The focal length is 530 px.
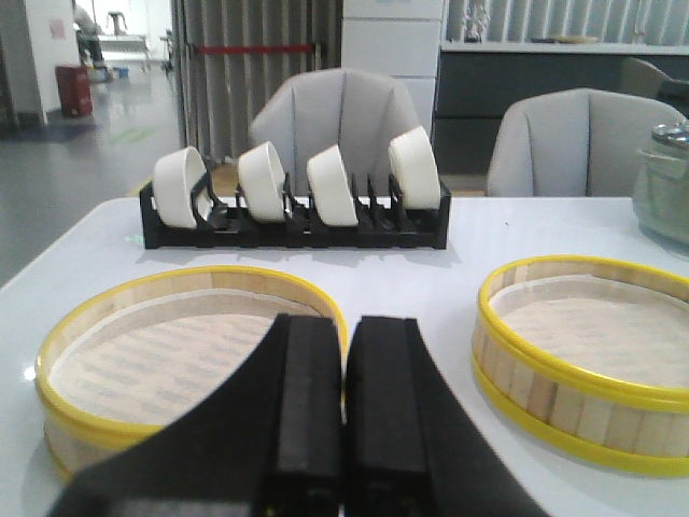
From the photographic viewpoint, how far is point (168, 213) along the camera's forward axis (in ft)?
2.247

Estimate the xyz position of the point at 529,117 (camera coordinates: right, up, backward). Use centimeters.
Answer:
(37.6, 23.9, -108.7)

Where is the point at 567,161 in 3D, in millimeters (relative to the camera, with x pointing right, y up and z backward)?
(461, 152, -1100)

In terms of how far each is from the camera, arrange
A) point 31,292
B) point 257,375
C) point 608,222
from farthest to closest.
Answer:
point 608,222 > point 31,292 > point 257,375

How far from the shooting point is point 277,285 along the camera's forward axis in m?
0.498

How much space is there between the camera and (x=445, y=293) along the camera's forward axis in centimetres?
60.3

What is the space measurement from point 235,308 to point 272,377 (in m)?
0.428

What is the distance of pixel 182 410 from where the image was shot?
0.392 meters

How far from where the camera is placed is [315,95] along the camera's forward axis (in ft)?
5.063

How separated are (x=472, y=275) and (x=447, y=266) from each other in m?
0.035

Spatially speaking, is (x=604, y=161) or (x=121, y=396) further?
(x=604, y=161)

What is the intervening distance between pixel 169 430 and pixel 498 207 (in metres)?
0.873

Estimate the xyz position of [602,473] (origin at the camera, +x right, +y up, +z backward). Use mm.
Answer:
(177, -165, -367)

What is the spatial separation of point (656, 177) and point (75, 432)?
0.746 m

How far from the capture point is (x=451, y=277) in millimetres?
641

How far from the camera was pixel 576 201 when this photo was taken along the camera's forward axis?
3.049 feet

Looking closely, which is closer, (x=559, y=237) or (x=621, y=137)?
(x=559, y=237)

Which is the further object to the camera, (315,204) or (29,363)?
(315,204)

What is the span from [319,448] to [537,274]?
499 millimetres

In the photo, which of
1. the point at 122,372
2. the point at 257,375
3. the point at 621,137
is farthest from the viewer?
the point at 621,137

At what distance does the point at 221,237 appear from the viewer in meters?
0.702

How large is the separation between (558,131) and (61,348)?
99.7cm

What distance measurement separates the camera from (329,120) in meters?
1.558
